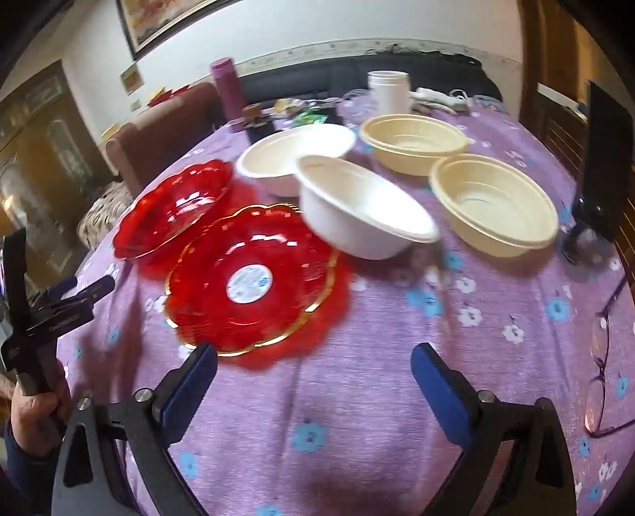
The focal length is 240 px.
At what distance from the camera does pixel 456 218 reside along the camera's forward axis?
0.704ft

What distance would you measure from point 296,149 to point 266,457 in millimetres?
423

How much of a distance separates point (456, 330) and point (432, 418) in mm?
77

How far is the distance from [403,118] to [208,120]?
5.682ft

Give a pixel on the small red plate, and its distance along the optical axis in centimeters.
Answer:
(250, 280), 23.4 centimeters

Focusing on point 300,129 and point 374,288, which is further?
point 300,129

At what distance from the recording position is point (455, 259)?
0.222 meters

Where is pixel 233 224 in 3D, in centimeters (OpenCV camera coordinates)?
(-9.0, -5.6, 26.1)

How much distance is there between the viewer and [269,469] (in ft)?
0.432

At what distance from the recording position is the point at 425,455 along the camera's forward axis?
0.402 ft

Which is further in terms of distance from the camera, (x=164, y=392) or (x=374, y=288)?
(x=374, y=288)

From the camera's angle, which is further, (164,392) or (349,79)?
(349,79)

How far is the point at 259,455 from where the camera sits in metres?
0.139

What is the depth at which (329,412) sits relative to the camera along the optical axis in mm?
156

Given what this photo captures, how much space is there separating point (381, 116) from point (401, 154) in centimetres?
11.6

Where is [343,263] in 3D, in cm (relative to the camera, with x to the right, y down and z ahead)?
(3.0, -1.0, 23.8)

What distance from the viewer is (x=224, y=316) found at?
211 millimetres

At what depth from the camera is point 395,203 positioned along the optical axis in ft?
0.773

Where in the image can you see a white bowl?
(365, 208)
